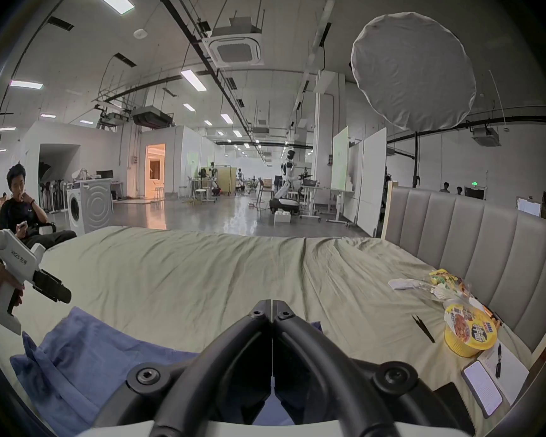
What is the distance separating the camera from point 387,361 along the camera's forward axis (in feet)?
0.755

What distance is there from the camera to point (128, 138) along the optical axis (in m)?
5.340

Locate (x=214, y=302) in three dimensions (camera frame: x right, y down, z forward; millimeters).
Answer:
(-151, 216, 412)

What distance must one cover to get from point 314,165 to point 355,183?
2507mm

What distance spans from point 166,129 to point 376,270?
8.233 metres

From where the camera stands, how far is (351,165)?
379.4 cm

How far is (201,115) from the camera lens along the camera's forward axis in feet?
22.009

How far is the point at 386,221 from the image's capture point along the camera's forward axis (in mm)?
1016

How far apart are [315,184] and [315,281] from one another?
3.845m

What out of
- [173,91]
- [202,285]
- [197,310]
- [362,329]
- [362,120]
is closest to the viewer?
[362,329]

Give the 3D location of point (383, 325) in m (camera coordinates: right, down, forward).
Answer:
(0.271, 0.260, 0.333)

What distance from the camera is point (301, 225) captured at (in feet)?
11.342

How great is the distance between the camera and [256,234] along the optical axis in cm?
279.6

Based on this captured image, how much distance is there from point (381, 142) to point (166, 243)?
2997 millimetres

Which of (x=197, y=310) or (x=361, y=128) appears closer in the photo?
(x=197, y=310)

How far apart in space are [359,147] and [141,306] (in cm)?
403.0

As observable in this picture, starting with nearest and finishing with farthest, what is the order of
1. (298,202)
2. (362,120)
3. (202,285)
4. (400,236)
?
(202,285)
(400,236)
(298,202)
(362,120)

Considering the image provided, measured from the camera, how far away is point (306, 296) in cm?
47.0

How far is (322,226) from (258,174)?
4.665m

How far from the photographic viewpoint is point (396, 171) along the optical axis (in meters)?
7.417

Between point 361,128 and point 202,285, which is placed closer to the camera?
point 202,285

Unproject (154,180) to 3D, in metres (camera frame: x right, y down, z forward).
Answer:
(-4.991, -1.629, 6.412)

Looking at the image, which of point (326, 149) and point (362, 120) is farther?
point (362, 120)
